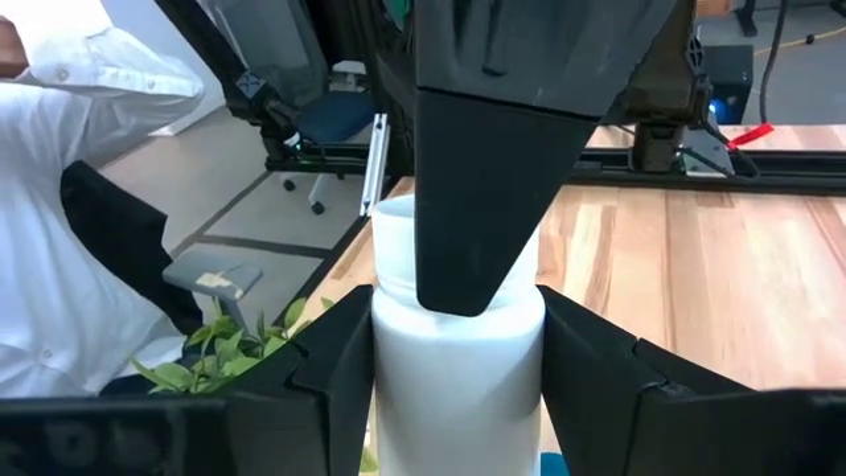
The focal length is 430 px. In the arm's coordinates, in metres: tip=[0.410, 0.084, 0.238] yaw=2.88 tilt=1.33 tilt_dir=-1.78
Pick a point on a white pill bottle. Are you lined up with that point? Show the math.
White pill bottle: at (456, 362)
Where the gripper would land if it went straight down: below the picture
Gap right in the picture ≈ -0.001 m
Gap up in the picture ≈ -0.027 m, after correcting for the viewing angle (in raw pixels, the point is above the landing spot)
Picture right, in the arm's axes = (cos(yaw), sin(yaw)) = (cos(2.88), sin(2.88)) = (-0.966, 0.259)
Picture up, in the arm's axes = (-sin(yaw), cos(yaw)) = (-0.259, -0.966)
Move = gap right × picture right + gap up × picture up = -0.001 × (-0.966, 0.259) + (-0.027) × (-0.259, -0.966) = (0.008, 0.026) m
Goal = tip + move = (0.410, 0.084) + (0.008, 0.026) = (0.418, 0.110) m
Length of the move = √(0.008² + 0.026²) = 0.027 m
Lined up (within 0.02 m)? 0.027 ≥ 0.02, so no
